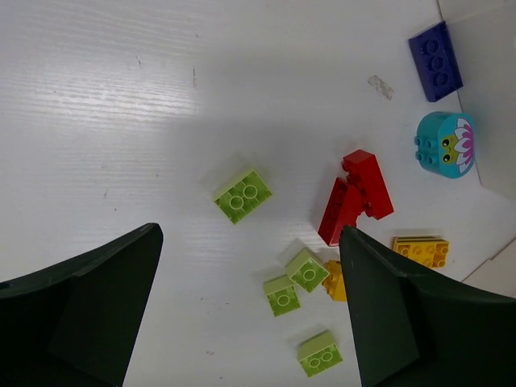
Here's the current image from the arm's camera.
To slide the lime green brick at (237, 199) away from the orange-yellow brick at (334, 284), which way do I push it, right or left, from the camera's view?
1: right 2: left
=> 2: left
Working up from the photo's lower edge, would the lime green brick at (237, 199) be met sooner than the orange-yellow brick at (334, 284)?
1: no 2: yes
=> 1: no
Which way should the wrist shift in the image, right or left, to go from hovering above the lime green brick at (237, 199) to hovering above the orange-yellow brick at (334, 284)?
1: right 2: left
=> 1: right
